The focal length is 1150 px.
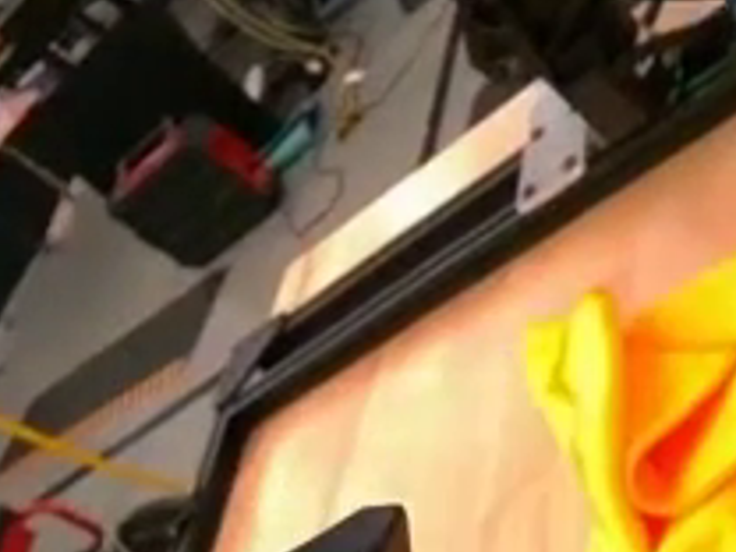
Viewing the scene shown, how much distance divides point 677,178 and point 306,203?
312.5cm

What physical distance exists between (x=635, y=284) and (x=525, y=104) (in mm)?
230

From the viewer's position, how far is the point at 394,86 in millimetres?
3756

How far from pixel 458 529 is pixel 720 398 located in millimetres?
183

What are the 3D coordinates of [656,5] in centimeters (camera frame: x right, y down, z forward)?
(15.8, -14.8, 62.2)

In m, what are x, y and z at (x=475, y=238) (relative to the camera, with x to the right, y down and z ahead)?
(0.065, -0.022, 0.681)

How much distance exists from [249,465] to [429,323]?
174 millimetres

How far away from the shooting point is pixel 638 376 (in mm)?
427

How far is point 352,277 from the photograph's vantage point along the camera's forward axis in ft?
2.580

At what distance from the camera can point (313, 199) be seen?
11.955 ft

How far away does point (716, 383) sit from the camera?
0.409 metres

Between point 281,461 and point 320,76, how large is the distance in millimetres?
3771

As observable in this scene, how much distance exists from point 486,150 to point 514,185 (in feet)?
0.241

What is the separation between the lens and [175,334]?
383.8 centimetres

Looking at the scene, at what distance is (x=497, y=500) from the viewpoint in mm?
537

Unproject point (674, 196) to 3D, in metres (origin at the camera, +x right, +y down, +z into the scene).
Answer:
(0.155, -0.041, 0.567)

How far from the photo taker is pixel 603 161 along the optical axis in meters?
0.611

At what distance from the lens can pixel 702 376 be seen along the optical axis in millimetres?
415
